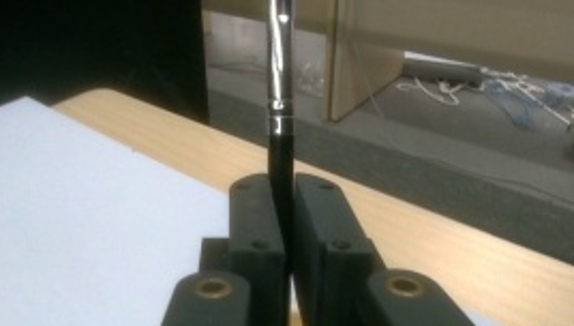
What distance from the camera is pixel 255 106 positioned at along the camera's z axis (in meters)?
2.050

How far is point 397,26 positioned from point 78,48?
40.35 inches

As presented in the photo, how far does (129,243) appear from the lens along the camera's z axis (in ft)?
1.016

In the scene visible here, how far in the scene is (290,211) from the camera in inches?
3.73

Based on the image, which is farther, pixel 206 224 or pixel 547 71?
pixel 547 71

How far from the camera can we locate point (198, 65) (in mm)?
1372

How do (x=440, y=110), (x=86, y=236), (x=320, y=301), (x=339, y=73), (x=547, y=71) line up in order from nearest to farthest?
1. (x=320, y=301)
2. (x=86, y=236)
3. (x=547, y=71)
4. (x=339, y=73)
5. (x=440, y=110)

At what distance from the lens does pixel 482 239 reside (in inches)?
13.92

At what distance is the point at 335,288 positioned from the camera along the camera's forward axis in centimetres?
7.6

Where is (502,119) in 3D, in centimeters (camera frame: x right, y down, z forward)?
(86.4, -17.6, 199.4)

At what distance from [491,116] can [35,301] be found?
202.6 centimetres

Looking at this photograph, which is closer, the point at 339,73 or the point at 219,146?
the point at 219,146

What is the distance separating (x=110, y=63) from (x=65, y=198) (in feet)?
3.019

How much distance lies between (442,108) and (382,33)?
575 mm

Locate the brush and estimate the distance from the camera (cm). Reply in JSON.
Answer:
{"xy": [277, 54], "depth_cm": 9.0}

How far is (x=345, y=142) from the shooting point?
71.70 inches

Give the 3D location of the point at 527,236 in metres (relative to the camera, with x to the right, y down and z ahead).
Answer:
(0.704, 0.219, 1.441)

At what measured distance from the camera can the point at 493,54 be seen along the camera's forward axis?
1508 mm
